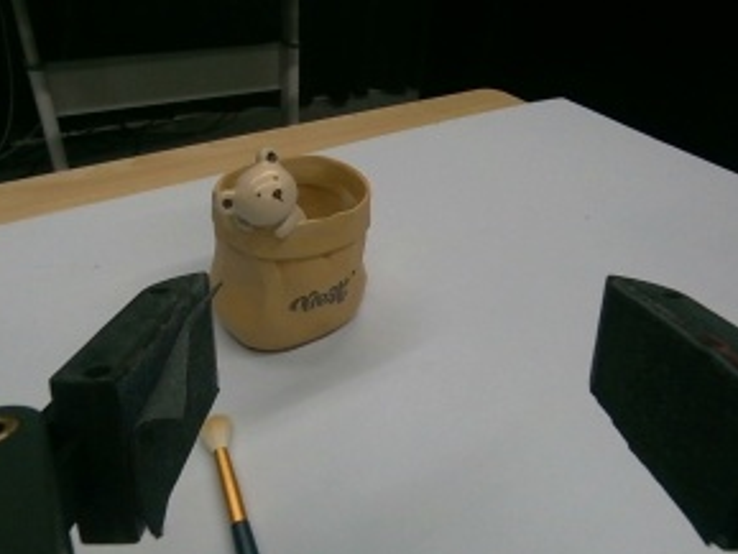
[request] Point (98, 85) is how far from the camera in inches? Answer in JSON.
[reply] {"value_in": 60.0}
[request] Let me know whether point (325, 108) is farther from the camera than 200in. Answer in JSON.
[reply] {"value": false}
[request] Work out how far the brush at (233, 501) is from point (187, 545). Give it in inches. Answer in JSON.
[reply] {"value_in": 0.9}
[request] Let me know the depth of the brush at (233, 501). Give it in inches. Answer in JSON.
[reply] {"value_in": 8.5}
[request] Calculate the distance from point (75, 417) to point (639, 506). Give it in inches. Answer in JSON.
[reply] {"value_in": 9.7}
